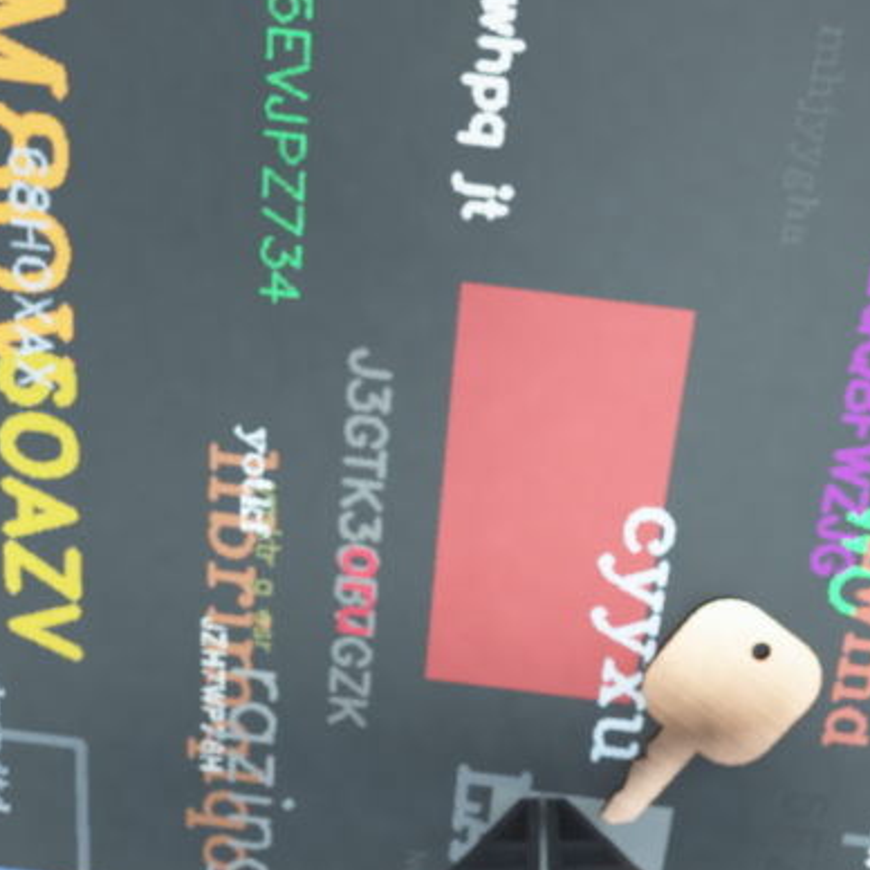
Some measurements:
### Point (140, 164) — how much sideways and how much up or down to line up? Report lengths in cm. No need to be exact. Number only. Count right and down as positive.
-6, -11

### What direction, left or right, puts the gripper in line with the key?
right

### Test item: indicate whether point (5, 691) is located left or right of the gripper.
left

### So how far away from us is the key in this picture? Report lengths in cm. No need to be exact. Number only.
15

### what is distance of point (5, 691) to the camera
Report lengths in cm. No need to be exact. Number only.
15

